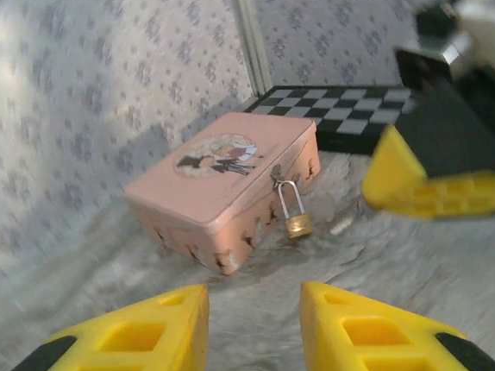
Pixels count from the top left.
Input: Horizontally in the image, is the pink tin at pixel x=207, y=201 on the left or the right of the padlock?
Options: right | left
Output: left
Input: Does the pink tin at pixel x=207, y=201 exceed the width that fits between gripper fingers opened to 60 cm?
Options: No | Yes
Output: No
